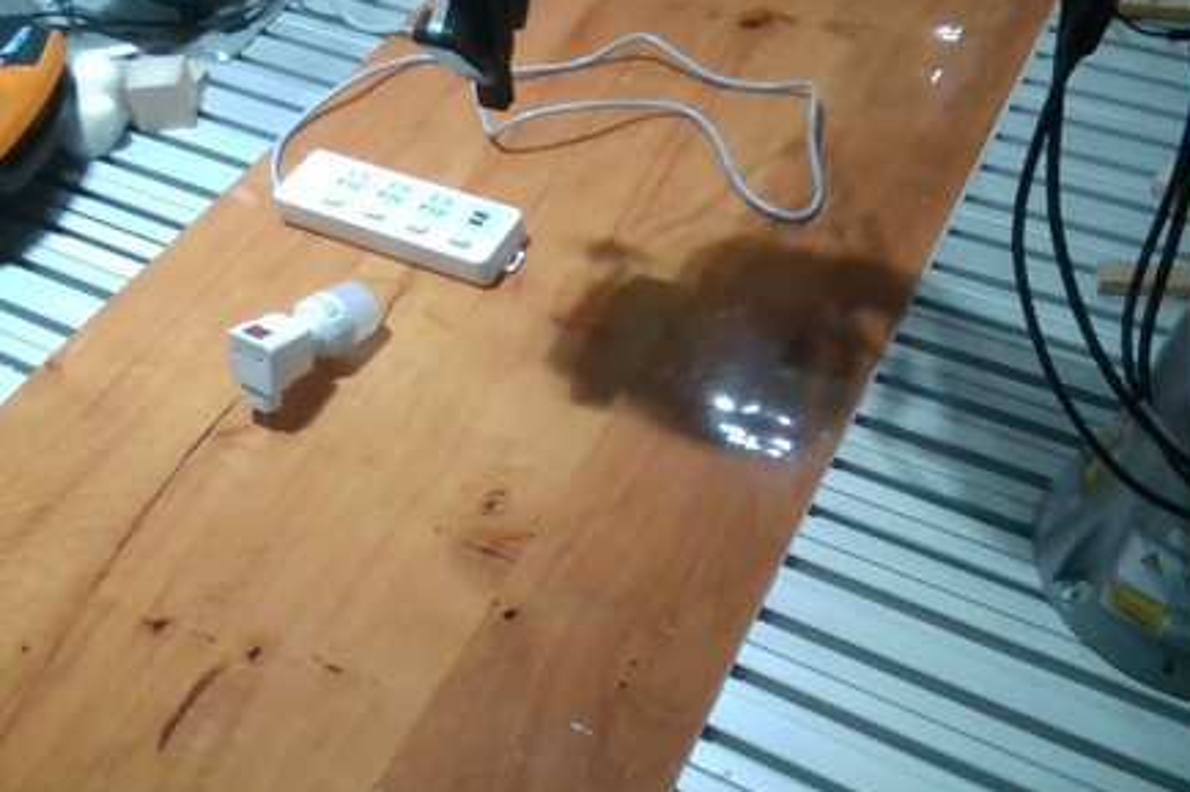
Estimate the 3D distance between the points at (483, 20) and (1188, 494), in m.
0.492
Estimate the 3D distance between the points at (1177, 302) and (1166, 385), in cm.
4.9
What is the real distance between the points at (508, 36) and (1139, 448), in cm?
46.1
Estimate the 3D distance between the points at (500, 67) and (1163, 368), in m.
0.454
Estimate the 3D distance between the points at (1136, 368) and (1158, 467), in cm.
5.9
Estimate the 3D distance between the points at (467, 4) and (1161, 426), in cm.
46.6
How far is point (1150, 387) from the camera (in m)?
0.701
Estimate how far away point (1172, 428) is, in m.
0.683
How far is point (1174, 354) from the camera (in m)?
0.692
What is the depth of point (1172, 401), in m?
0.685
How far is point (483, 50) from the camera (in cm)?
78.7
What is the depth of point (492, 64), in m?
0.798
